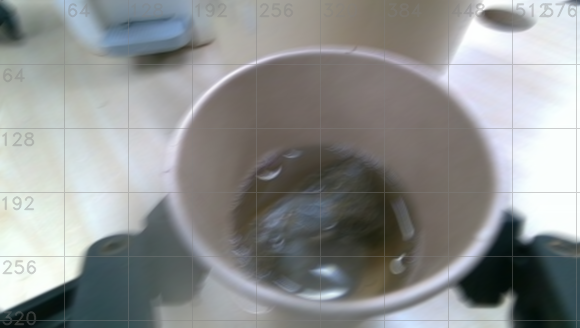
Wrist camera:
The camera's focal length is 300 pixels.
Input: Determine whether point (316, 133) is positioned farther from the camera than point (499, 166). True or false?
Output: True.
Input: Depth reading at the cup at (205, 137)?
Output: Roughly 0.082 metres.
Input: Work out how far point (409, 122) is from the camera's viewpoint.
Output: Roughly 0.090 metres.
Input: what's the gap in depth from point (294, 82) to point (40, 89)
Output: Roughly 0.158 metres.
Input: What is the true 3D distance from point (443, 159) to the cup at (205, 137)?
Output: Roughly 0.066 metres.
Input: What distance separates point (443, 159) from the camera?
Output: Roughly 0.082 metres.
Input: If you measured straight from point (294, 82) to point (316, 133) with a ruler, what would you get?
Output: Roughly 0.024 metres.
